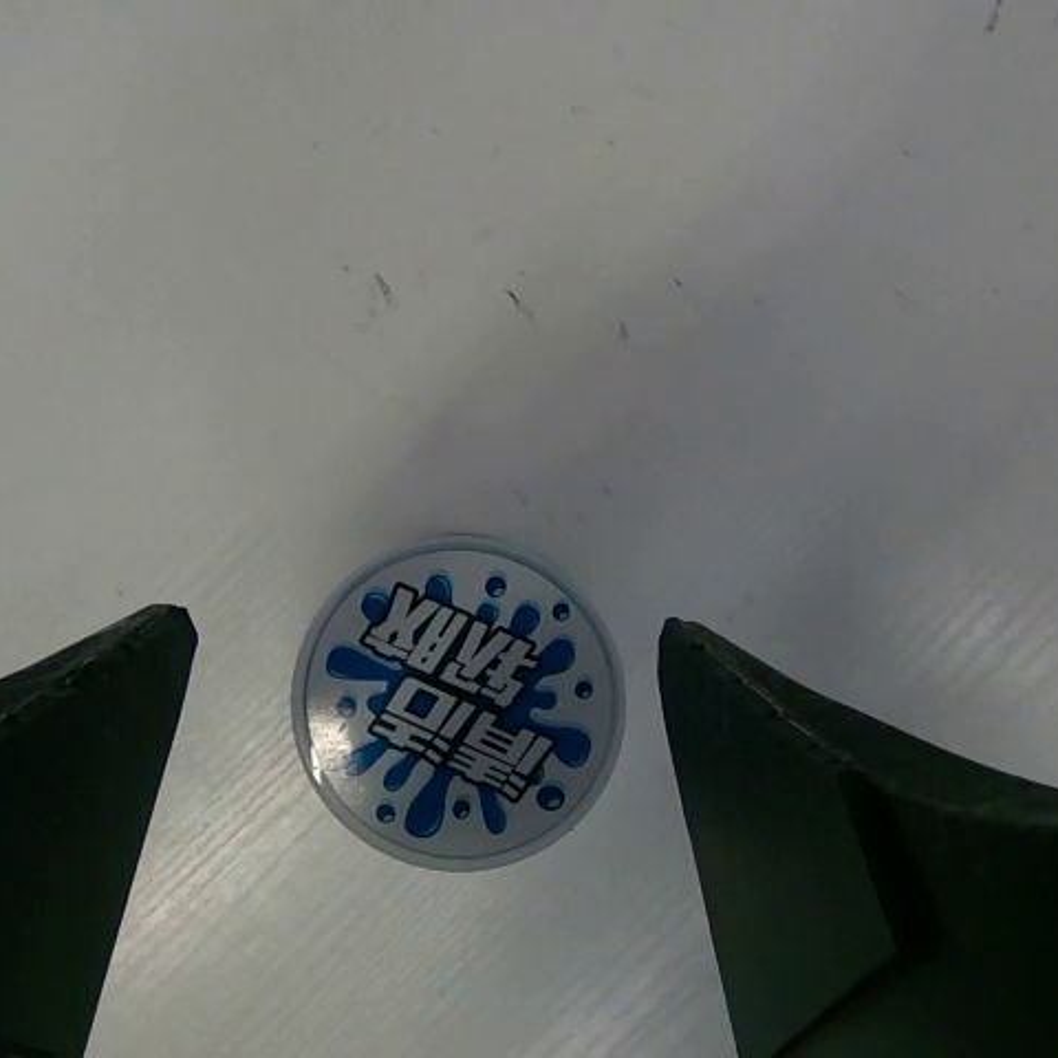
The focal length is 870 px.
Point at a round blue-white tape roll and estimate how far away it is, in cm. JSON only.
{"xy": [457, 682], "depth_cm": 16.3}
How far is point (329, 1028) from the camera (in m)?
0.233
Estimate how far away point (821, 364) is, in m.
0.228
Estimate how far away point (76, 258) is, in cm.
24.1
